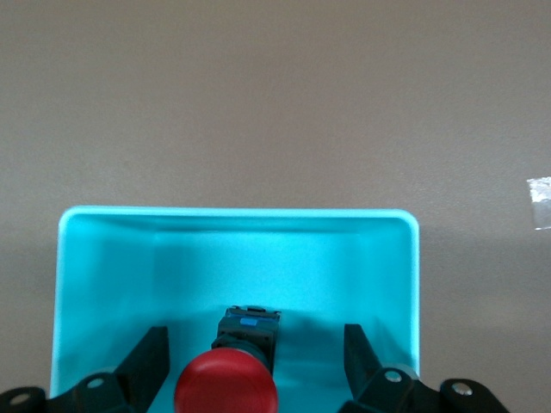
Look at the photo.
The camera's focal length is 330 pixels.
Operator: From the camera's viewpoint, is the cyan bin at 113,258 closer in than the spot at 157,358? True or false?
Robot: False.
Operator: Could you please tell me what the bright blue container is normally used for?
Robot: It is normally used for holding or storing items.
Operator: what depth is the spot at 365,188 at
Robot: Around 19.8cm.
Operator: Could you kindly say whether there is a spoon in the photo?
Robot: No, there isn't.
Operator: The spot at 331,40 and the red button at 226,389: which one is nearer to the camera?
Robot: The red button at 226,389.
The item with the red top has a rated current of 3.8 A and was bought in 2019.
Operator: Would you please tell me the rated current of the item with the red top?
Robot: 3.8 A
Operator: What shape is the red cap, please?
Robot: Round
